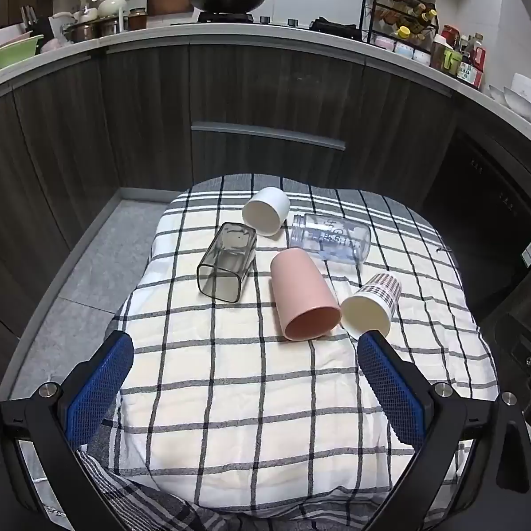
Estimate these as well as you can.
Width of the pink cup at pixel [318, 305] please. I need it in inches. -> The span of the pink cup at pixel [318, 305] from edge to edge is 2.6 inches.
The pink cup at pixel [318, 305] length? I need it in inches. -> Taking its longest dimension, the pink cup at pixel [318, 305] measures about 4.8 inches.
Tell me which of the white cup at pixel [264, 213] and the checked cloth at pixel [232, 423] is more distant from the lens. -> Of the white cup at pixel [264, 213] and the checked cloth at pixel [232, 423], the one sitting further away is the white cup.
